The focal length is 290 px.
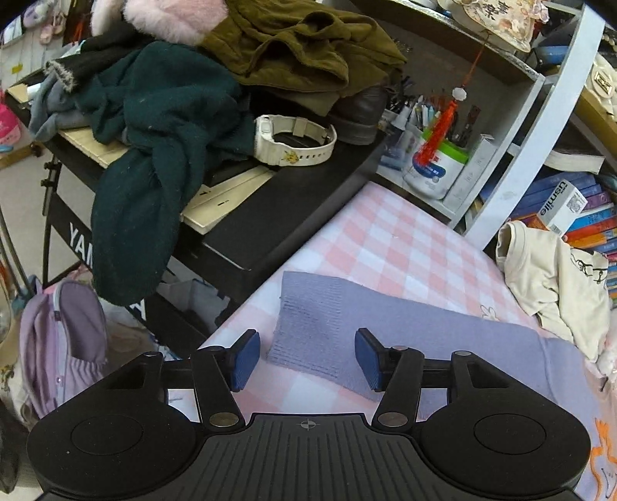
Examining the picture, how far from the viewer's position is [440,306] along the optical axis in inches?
10.04

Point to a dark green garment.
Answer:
(154, 153)

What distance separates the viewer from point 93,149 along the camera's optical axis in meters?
0.225

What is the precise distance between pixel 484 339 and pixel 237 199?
0.265m

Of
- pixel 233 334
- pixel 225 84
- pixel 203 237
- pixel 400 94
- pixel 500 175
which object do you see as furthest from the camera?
pixel 400 94

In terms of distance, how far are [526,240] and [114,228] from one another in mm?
479

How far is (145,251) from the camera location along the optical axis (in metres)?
0.191

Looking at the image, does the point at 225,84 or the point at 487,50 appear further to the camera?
the point at 487,50

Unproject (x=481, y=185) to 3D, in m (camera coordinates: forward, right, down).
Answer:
(0.402, 0.284, -0.134)

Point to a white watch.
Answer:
(297, 140)

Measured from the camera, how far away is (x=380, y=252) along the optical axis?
28.2cm

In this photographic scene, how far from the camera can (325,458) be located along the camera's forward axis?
4.8 cm

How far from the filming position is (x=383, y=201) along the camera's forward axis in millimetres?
373

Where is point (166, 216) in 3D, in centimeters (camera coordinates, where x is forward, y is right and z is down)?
(18.7, -10.2, -3.6)

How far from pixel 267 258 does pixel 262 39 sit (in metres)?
0.222

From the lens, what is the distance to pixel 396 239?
0.312 meters

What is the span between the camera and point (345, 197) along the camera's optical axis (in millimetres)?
308

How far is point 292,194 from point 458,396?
0.217 metres

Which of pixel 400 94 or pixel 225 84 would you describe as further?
pixel 400 94

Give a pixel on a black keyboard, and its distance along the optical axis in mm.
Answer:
(269, 215), 231 mm
